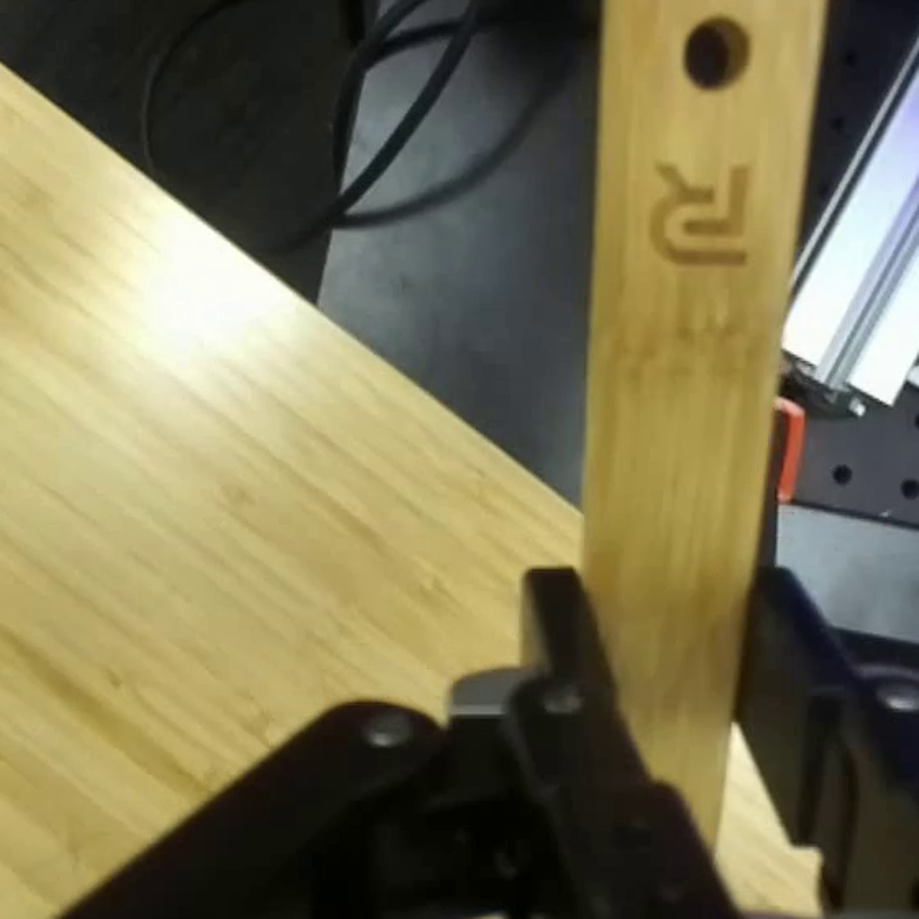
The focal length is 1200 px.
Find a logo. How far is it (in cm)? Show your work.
Location: (696, 222)
Endpoints: (652, 214), (744, 216)
Apparent span = √((744 - 652)² + (216 - 214)²) = 92 px
Real span ≈ 1.0 cm
Distance = focal length · real span / apparent span = 1200 · 1.0 / 92 = 13.0 cm
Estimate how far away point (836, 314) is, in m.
0.385
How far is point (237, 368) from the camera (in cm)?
35.8
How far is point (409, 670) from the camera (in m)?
0.354
